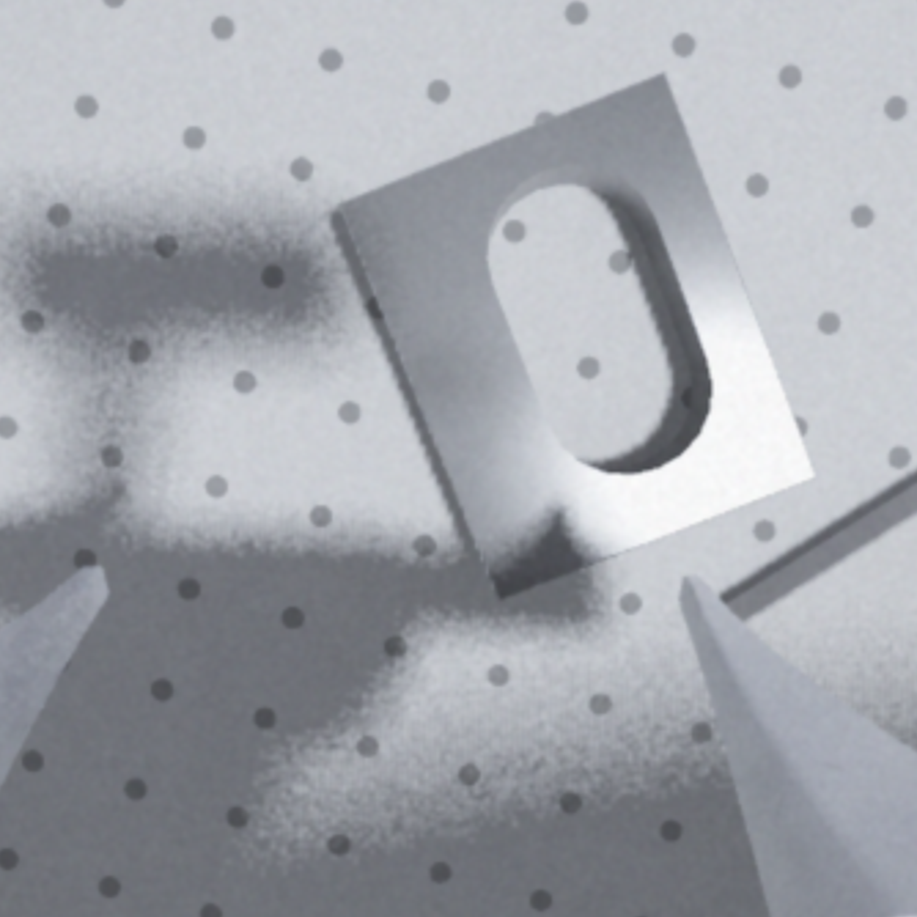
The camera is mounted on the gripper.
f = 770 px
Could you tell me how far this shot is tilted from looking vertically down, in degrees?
6 deg.
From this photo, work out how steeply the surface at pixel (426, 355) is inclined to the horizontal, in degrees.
0 deg.
